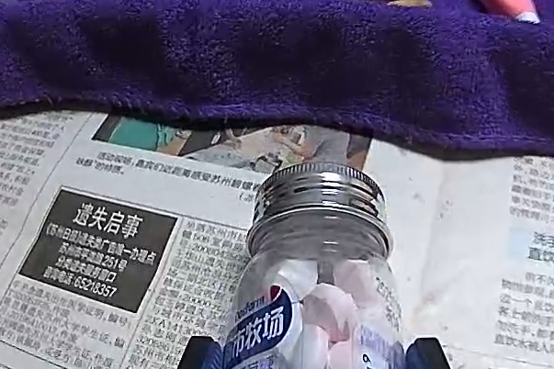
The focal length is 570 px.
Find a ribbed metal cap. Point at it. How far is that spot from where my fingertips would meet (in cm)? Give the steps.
Where the fingertips would meet: pixel (317, 367), depth ≈ 12.9 cm
Ribbed metal cap: pixel (314, 185), depth ≈ 12.0 cm
Ahead = object depth - fingertip depth = 12.0 - 12.9 = -0.9 cm
Right of the fingertips ≈ -0.1 cm
Down from the fingertips ≈ -4.2 cm
Total distance = √(ahead² + right² + down²) = √((-0.9)² + (-0.1)² + (-4.2)²) = 4.3 cm
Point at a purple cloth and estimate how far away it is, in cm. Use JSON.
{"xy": [222, 16], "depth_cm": 15.2}
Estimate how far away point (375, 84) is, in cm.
16.0
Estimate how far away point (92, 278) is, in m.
0.146
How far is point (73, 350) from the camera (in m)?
0.134
